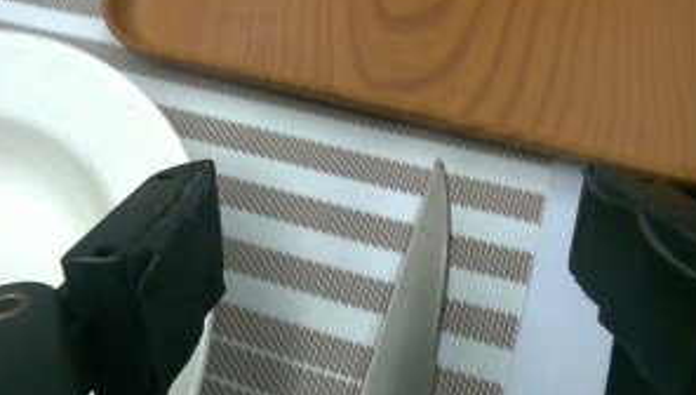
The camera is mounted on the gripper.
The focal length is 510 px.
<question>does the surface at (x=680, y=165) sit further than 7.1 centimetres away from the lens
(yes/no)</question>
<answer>Yes</answer>
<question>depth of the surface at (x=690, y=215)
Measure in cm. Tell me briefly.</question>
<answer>Looks like 8.0 centimetres.</answer>
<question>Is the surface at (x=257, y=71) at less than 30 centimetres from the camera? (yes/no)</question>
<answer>Yes</answer>
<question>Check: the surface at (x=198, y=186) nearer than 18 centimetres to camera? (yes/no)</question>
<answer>Yes</answer>
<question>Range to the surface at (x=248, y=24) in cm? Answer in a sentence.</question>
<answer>The depth is 21.7 centimetres.</answer>
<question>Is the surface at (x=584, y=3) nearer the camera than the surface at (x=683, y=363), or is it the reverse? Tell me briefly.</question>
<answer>Looks like the surface at (x=683, y=363).</answer>
